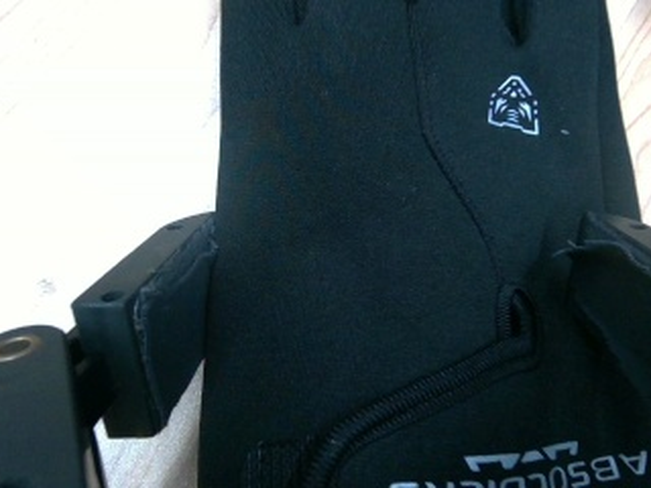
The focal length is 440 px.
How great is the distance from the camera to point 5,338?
2.77 inches

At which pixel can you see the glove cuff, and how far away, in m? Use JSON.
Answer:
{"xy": [413, 253], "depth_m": 0.094}

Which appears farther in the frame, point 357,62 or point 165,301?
point 357,62

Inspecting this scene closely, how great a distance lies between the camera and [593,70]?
0.114 meters

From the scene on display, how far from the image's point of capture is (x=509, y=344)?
8.8cm

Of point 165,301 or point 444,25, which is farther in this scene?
point 444,25

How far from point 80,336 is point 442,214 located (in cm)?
7.1

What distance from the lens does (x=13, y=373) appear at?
63mm

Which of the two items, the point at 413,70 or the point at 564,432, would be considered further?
the point at 413,70

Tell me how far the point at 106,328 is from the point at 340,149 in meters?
0.059

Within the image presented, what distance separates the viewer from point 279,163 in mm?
100

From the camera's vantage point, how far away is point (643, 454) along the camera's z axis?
80 millimetres

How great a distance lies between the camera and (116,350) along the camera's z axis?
0.068 m

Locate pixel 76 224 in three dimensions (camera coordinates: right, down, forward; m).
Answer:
(-0.059, -0.005, 0.110)

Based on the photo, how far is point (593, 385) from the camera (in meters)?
0.085

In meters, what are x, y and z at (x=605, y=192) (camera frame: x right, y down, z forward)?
(0.069, -0.013, 0.102)

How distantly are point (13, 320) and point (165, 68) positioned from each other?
2.86 inches

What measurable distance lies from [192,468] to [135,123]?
0.084 metres
